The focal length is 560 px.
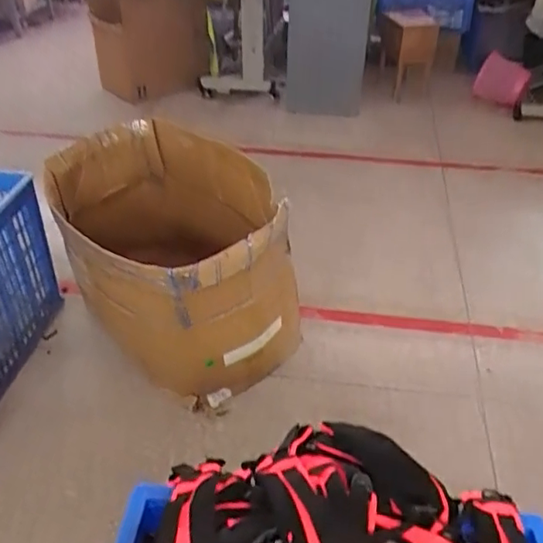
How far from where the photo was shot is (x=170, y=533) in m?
0.76

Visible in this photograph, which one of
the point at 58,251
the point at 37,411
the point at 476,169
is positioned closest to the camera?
the point at 37,411

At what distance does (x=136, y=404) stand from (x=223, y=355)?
32.5 centimetres

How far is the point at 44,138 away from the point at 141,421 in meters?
1.60

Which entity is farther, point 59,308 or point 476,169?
point 476,169

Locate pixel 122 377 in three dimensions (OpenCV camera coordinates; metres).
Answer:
(-0.434, 0.310, 1.638)

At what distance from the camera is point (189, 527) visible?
0.76 m

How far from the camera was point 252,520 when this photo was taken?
2.537 feet

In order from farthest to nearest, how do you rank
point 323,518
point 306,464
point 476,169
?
1. point 476,169
2. point 306,464
3. point 323,518

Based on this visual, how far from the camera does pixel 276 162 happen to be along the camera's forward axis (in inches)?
98.56

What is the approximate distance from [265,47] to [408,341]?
1707mm

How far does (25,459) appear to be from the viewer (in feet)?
4.81

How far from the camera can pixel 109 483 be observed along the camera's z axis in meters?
1.41

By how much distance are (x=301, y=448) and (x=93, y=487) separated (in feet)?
2.42

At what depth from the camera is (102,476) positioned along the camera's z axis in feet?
4.70

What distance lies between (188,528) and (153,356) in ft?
2.55

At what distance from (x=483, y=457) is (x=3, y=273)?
4.541 feet

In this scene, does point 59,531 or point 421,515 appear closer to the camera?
point 421,515

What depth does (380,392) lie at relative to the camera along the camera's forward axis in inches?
63.40

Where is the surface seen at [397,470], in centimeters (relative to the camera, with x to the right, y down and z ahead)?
(19.1, 30.3, 85.6)

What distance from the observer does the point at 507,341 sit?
1731 mm

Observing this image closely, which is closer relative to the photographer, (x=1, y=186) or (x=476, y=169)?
(x=1, y=186)

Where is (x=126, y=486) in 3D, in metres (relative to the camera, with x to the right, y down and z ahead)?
(-0.364, 0.540, 1.410)
